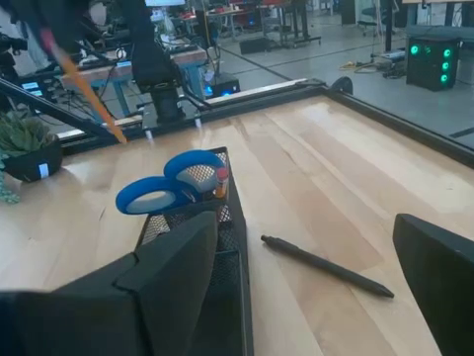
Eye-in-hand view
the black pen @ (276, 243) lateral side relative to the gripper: Left.
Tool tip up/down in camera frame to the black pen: Down.
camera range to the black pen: 34.1 cm.
